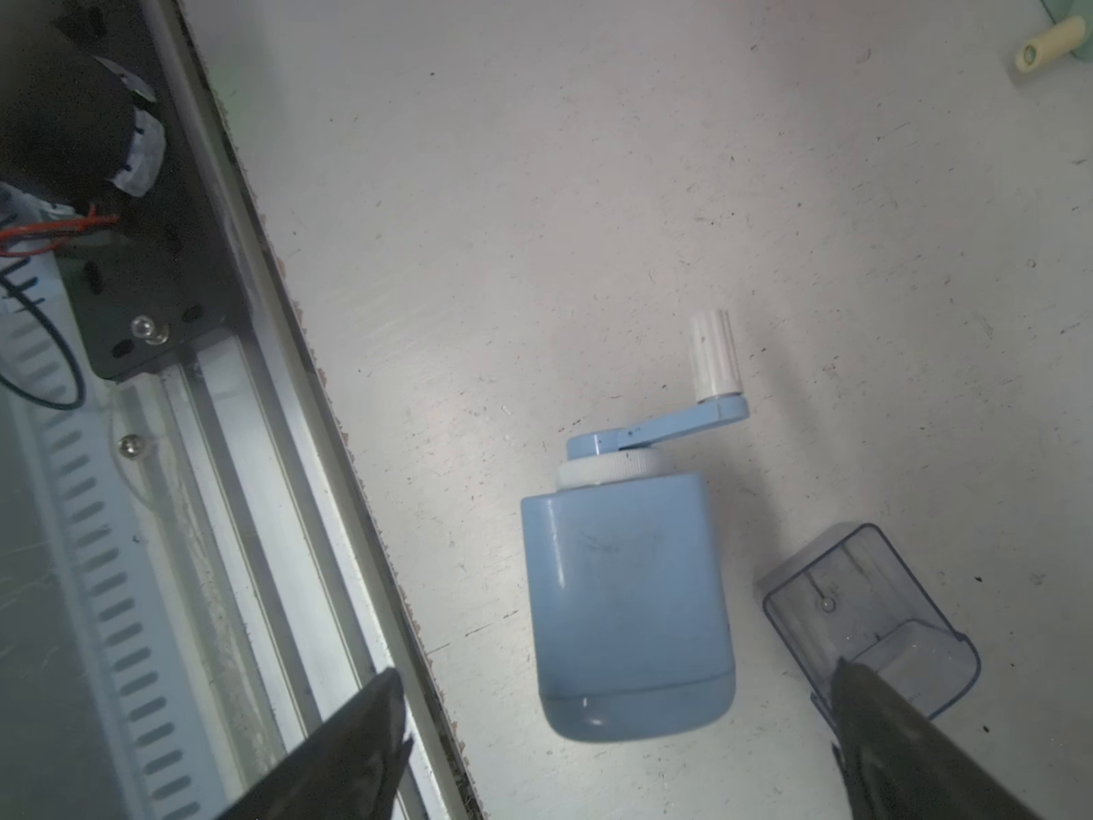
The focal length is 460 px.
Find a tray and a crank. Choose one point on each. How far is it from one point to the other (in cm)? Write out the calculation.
Tray: pixel (854, 604), depth ≈ 19.0 cm
Crank: pixel (682, 424), depth ≈ 13.4 cm
Difference across the image ≈ 10.9 cm
Depth difference = 19.0 - 13.4 = 5.6 cm
Straight-line distance = √(difference across the image² + depth difference²) = √(10.9² + 5.6²) = 12.3 cm
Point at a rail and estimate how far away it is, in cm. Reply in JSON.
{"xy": [271, 497], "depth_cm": 20.6}
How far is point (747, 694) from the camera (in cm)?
19.0
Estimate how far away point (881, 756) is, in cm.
7.5
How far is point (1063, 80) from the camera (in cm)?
20.2
